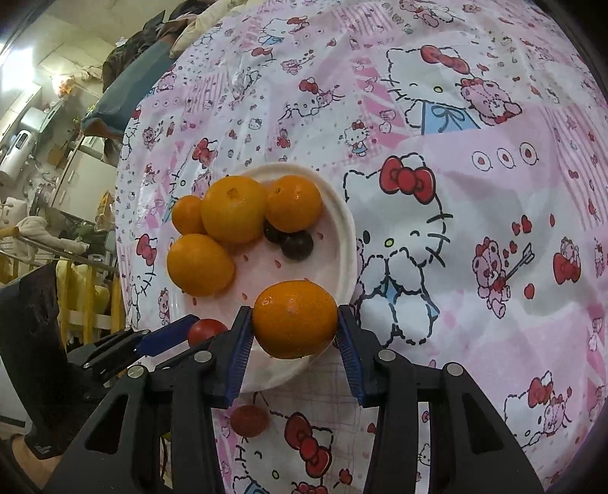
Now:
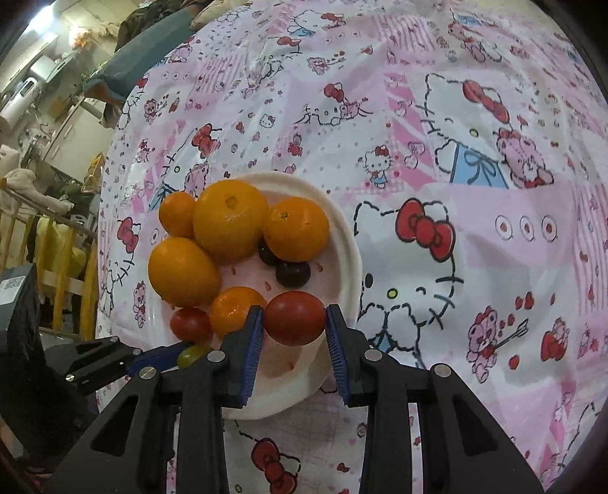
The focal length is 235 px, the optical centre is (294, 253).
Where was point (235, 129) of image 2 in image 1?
[228, 137]
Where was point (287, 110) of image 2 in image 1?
[270, 111]
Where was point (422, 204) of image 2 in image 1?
[399, 158]
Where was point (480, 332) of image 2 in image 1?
[485, 264]
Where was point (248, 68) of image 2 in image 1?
[230, 83]
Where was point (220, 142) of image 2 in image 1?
[217, 151]
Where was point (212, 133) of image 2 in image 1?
[209, 145]
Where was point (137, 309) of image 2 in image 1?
[163, 315]
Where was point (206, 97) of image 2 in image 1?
[198, 116]
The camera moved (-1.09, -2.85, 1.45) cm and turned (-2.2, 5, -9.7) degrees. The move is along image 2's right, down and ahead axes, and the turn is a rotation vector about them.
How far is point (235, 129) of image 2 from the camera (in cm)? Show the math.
Same point in image 1: (228, 137)
Lens distortion: too large to triangulate
Depth ~ 23.3 cm
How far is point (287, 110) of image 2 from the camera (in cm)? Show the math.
Same point in image 1: (270, 111)
Lens distortion: too large to triangulate
Depth ~ 21.4 cm
